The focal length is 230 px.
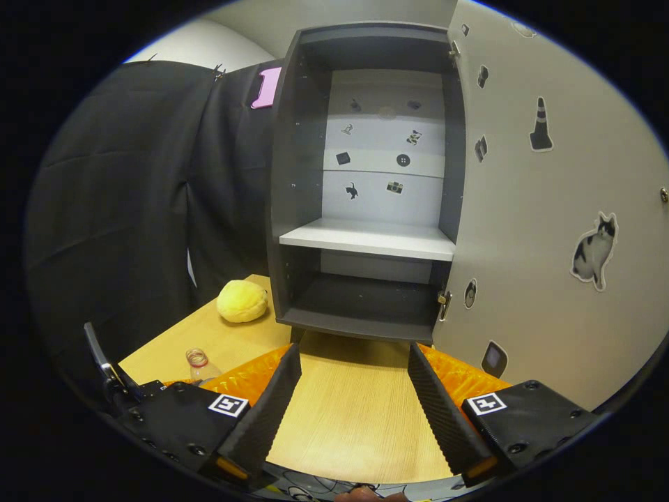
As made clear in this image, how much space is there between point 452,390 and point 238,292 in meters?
0.702

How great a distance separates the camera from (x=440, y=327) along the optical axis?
1.258ft

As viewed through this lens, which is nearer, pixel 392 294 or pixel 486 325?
pixel 486 325

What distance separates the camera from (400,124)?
0.566 meters

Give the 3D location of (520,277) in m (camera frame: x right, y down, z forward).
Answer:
(0.173, 0.028, 0.154)

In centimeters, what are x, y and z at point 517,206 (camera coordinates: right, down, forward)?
(18.2, -5.3, 16.5)

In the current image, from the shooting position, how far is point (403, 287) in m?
0.679

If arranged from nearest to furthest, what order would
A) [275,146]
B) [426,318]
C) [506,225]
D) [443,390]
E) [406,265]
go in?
1. [443,390]
2. [506,225]
3. [275,146]
4. [426,318]
5. [406,265]

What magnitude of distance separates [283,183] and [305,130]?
19.1 centimetres

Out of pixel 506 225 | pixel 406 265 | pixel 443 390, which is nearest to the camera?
pixel 443 390

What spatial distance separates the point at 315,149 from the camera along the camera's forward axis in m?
0.574

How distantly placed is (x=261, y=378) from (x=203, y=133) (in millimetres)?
1271

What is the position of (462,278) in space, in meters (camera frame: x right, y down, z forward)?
(0.206, 0.050, 0.317)

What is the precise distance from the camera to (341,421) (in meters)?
0.336

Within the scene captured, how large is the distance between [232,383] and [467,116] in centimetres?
48.2

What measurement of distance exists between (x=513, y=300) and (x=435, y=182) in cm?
54.5

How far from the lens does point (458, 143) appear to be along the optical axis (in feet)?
1.286

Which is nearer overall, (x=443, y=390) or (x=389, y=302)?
(x=443, y=390)

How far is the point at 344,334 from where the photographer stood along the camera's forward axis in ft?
1.564

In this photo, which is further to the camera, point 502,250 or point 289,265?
point 289,265

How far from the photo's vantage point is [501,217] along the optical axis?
200mm

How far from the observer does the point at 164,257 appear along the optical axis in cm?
86.5

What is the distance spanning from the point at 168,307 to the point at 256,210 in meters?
0.741
